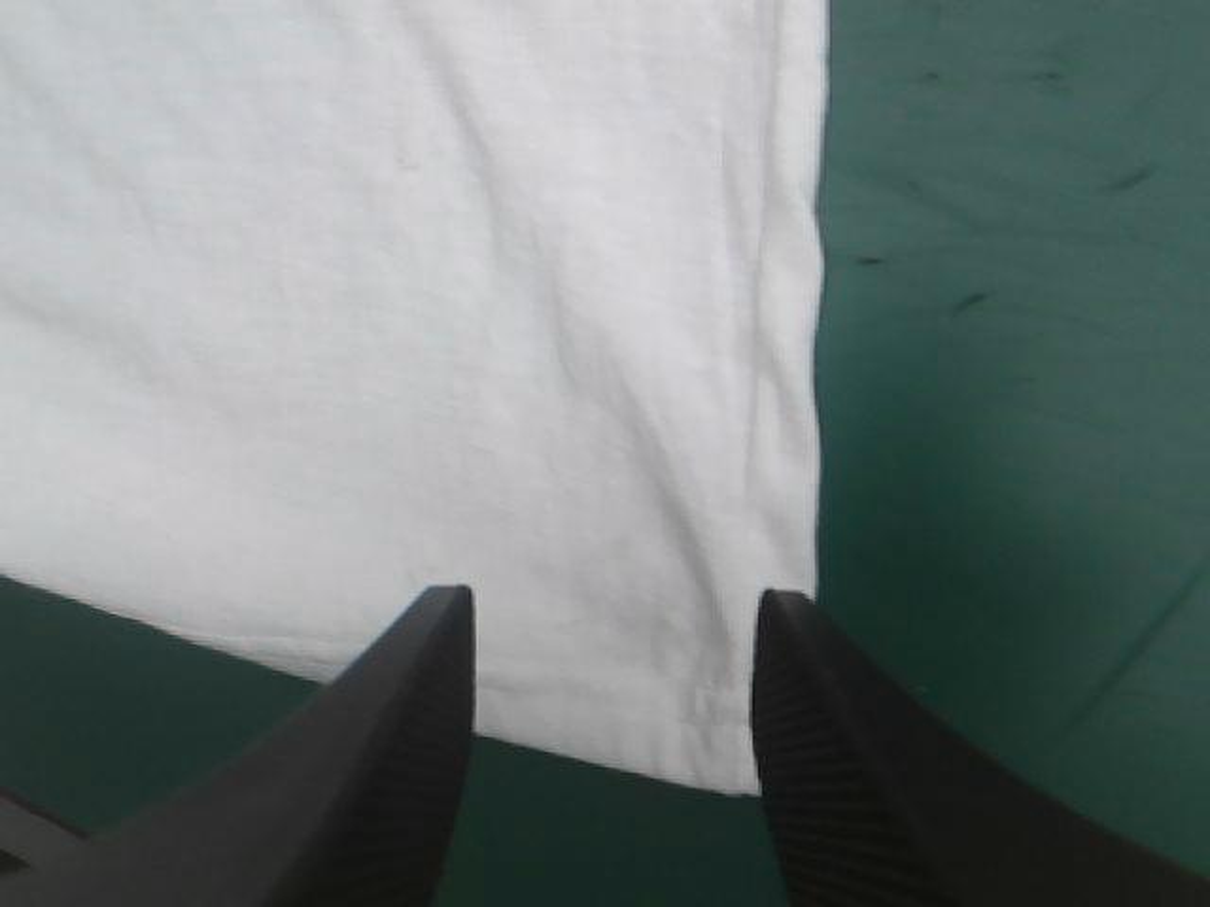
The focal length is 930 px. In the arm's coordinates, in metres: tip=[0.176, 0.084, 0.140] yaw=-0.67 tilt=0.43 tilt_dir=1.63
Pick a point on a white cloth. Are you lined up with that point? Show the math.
White cloth: at (397, 297)
Spot straight below the gripper: (699, 565)
Gap right in the image ≈ -0.067 m
Gap up in the image ≈ 0.052 m
Image right, in the arm's axes = (cos(yaw), sin(yaw)) = (cos(-0.67), sin(-0.67)) = (0.784, -0.621)
Image up, in the arm's axes = (-sin(yaw), cos(yaw)) = (0.621, 0.784)
Move = gap right × image right + gap up × image up = -0.067 × (0.784, -0.621) + 0.052 × (0.621, 0.784) = (-0.020, 0.082) m
Goal = tip + move = (0.176, 0.084) + (-0.020, 0.082) = (0.156, 0.166) m
Distance to move = √((-0.020)² + 0.082²) = 0.084 m
Lined up (within 0.02 m)? 0.084 ≥ 0.02, so no
